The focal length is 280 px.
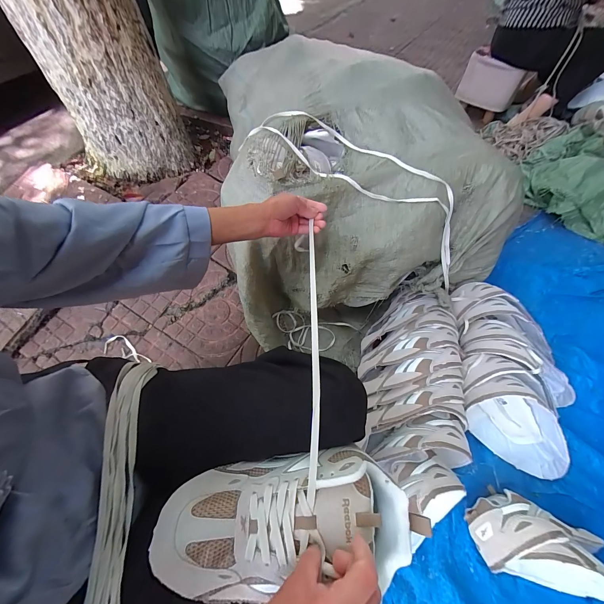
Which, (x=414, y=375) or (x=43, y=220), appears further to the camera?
(x=414, y=375)

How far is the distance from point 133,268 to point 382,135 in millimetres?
563

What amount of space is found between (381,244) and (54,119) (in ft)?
7.198

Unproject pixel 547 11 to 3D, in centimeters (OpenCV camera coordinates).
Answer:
(99.1, -117.0, 114.2)

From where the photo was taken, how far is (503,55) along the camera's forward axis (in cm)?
127.8

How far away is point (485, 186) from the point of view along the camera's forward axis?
0.559 metres

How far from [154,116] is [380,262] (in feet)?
2.769

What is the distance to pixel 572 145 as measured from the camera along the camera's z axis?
1143 mm

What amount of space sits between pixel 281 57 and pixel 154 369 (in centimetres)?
92.6

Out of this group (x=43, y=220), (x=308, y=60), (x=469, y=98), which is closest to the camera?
(x=43, y=220)

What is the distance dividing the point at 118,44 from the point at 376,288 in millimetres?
899

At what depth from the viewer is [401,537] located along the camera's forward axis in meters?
0.286

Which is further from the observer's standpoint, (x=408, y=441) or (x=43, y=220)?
(x=408, y=441)

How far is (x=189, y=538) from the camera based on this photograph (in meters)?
0.257

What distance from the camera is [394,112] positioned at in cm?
63.0

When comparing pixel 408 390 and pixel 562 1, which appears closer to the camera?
pixel 408 390

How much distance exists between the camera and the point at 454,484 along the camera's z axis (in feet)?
1.703

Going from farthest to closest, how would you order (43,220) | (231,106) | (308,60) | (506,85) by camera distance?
1. (506,85)
2. (231,106)
3. (308,60)
4. (43,220)

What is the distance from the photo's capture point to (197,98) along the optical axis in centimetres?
121.6

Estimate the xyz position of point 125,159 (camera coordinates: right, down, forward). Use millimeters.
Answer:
(-578, -467, 929)

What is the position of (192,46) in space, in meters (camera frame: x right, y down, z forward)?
(-0.382, -0.890, 0.989)

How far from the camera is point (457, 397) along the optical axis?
58.4 centimetres

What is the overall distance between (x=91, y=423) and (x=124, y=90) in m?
0.905
